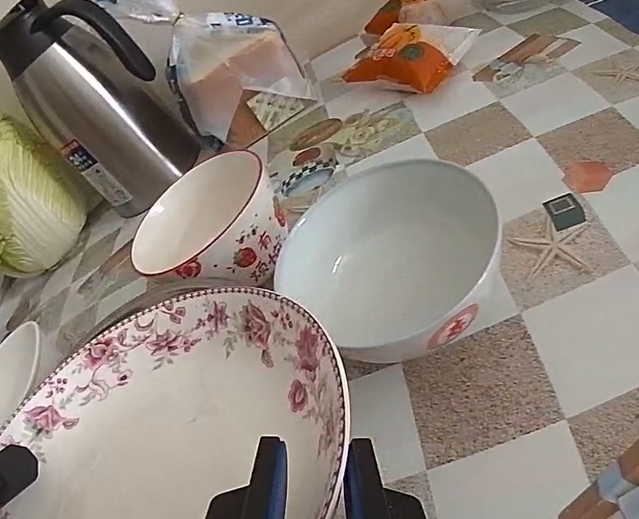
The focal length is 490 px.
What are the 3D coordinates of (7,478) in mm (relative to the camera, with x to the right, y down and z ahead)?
(-127, 85, 154)

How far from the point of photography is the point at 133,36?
0.435 metres

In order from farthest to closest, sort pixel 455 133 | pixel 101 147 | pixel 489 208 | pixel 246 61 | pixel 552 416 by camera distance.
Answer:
pixel 101 147, pixel 246 61, pixel 455 133, pixel 489 208, pixel 552 416

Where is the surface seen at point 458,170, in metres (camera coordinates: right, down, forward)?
(0.069, -0.045, 0.236)

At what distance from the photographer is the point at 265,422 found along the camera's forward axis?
6.62 inches

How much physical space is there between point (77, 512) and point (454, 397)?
182 millimetres

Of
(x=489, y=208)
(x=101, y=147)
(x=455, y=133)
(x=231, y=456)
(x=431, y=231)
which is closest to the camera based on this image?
(x=231, y=456)

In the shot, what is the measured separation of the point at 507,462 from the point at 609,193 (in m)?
0.165

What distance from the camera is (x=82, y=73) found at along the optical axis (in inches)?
17.38

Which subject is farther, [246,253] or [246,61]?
[246,61]

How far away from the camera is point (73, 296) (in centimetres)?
48.5

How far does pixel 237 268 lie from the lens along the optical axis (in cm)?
30.8

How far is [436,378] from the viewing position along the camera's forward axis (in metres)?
0.230

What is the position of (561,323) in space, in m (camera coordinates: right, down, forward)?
(0.117, 0.028, 0.215)

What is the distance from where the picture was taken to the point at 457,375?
0.744 feet

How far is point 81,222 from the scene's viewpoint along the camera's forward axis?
56.8 cm

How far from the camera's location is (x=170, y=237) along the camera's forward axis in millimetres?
370

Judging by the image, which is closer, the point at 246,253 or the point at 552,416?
the point at 552,416

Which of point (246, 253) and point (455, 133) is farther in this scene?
point (455, 133)

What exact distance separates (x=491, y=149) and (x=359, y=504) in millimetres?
284

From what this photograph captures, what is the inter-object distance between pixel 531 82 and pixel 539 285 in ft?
0.645

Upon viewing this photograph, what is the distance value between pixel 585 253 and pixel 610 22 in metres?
0.276

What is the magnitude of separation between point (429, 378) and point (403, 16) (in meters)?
0.388
